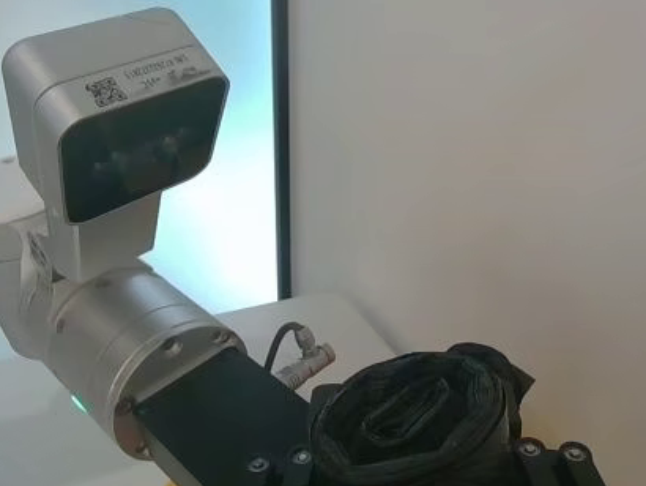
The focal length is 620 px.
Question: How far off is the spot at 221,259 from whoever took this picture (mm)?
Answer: Approx. 843 millimetres

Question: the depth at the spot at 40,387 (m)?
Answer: Approx. 0.594 metres

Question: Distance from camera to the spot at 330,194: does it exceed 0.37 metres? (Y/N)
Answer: Y

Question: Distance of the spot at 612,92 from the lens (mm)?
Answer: Approx. 338 millimetres

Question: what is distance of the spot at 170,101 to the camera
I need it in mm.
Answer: Approx. 147 millimetres

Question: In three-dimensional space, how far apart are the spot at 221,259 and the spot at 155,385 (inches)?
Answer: Approx. 24.7 inches

